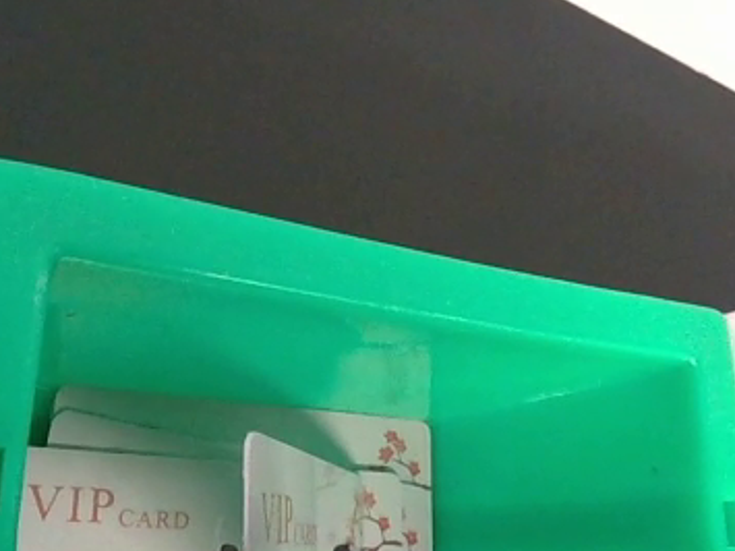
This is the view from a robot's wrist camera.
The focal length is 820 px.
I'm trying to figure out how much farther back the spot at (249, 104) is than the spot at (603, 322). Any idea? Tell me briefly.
2.9 inches farther.
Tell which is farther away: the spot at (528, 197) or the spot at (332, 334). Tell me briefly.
the spot at (528, 197)
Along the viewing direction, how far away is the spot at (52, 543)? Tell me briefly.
About 5.5 inches from the camera.
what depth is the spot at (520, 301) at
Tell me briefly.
That's 4.7 inches.
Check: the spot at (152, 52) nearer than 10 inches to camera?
Yes.
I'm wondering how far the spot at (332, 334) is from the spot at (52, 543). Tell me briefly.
Just about 2.7 inches.
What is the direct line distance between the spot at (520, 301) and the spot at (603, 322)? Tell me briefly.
Around 0.6 inches.
